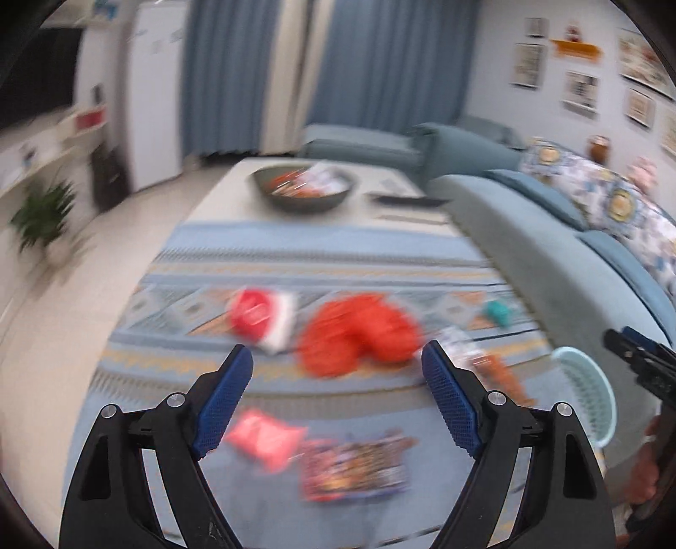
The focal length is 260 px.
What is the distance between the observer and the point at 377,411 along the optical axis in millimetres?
253

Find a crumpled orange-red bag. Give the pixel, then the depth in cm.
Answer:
[359, 336], 30.0 cm

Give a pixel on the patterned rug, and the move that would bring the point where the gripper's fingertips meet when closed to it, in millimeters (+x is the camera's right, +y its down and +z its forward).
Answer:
(296, 270), offset (-70, -47, 299)

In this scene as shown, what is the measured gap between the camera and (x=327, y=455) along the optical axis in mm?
194

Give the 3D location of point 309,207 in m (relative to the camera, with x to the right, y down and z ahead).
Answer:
(-0.066, -0.159, 0.563)

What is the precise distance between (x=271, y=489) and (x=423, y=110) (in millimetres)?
2824

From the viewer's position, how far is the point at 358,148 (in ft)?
4.470

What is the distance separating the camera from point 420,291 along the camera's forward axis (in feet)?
1.409

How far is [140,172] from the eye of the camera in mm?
1537

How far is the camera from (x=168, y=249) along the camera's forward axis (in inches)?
17.08

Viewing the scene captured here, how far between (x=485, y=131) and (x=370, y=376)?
2.310m

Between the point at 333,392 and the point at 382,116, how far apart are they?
2.532 meters

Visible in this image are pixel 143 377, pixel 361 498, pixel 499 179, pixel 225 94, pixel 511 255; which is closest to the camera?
pixel 361 498

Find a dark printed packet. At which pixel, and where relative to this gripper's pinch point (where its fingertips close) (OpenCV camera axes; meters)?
(353, 469), offset (0.013, 0.134, 0.054)

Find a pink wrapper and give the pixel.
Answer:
(264, 437)

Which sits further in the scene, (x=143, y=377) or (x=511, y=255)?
(x=511, y=255)

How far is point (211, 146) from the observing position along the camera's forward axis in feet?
6.623

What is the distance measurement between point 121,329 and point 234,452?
0.247 meters

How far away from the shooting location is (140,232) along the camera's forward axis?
3.997 feet

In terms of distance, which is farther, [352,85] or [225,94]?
[352,85]

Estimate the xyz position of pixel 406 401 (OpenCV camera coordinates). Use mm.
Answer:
(77, 139, 265)
